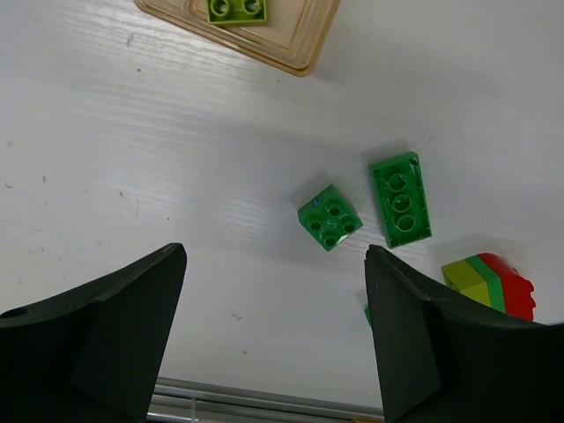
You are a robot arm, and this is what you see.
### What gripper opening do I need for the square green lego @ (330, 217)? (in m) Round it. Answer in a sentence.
The estimated width of the square green lego @ (330, 217) is 0.03 meters.

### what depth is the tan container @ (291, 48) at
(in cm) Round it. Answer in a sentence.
From the viewpoint of this photo, the tan container @ (291, 48) is 21 centimeters away.

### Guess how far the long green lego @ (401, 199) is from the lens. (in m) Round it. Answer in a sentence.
In camera coordinates, the long green lego @ (401, 199) has a depth of 0.24 meters.

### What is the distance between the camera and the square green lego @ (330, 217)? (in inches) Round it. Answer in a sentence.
From the viewpoint of this photo, the square green lego @ (330, 217) is 9 inches away.

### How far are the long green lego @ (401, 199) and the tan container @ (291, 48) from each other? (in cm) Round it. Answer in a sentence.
The estimated distance from the tan container @ (291, 48) to the long green lego @ (401, 199) is 12 centimeters.

